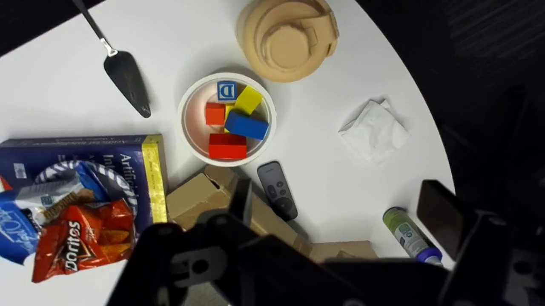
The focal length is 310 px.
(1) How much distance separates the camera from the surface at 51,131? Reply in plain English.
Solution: The depth of the surface at 51,131 is 52.6 centimetres.
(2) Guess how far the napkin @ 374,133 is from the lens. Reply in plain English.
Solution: The camera sees the napkin @ 374,133 at a depth of 57.8 centimetres.
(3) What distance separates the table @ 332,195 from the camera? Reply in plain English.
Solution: The distance between the lens and the table @ 332,195 is 65.8 centimetres.
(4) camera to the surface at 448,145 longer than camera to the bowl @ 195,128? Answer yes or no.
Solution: yes
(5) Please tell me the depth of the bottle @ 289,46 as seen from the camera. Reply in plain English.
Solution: The bottle @ 289,46 sits 26.9 centimetres from the camera.
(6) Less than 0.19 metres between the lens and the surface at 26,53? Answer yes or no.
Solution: no
